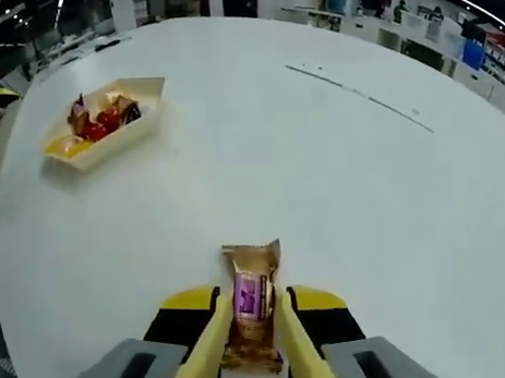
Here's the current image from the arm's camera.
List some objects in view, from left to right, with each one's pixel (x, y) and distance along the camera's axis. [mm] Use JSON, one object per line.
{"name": "yellow wrapped snack", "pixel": [68, 147], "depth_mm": 210}
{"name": "red wrapped candy", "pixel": [93, 132], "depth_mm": 234}
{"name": "red wrapped candy", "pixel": [109, 118], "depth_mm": 239}
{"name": "beige tray", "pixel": [145, 90], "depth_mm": 318}

